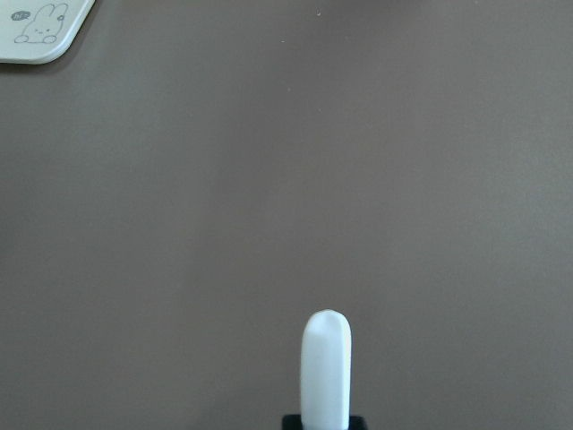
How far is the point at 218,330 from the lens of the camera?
0.29 meters

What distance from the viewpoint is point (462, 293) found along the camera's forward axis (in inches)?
10.61

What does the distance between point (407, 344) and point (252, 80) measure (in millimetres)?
262

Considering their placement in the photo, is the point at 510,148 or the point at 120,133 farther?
the point at 120,133

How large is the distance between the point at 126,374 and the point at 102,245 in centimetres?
10.6

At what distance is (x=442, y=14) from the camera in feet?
1.22

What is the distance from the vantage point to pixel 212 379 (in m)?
0.28

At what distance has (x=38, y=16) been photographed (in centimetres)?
48.6

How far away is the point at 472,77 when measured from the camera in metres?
0.34

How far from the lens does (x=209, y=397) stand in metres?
0.27

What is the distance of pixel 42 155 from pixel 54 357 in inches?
7.66

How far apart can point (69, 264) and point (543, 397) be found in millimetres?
346

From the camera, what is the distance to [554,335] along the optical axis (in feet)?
0.82

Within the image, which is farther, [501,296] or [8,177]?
[8,177]

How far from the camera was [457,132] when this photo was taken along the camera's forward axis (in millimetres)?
319

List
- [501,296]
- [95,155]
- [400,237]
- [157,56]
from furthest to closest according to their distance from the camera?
[157,56], [95,155], [400,237], [501,296]

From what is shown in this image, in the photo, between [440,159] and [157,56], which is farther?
[157,56]

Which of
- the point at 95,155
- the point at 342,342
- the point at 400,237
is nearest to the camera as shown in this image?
the point at 342,342

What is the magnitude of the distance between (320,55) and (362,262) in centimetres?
20.2

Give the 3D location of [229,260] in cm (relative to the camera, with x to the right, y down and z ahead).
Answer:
(-4.4, 3.5, 31.1)

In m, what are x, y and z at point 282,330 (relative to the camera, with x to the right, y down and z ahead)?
(-0.004, 0.079, 0.282)

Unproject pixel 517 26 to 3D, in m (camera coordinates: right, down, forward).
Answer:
(0.195, -0.159, 0.350)
